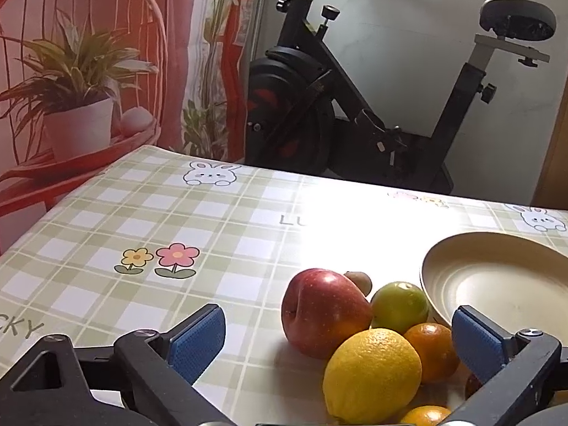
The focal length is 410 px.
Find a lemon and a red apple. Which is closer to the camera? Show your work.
Lemon: pixel (373, 375), depth ≈ 21.5 cm
Red apple: pixel (324, 309), depth ≈ 25.6 cm
Depths: 21.5 < 25.6
Closer: lemon
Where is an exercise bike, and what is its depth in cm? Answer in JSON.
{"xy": [294, 128], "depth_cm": 130.8}
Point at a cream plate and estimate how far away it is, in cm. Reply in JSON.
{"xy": [520, 282], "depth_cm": 38.3}
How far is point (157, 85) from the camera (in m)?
0.722
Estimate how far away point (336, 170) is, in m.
1.354
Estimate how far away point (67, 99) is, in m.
0.536
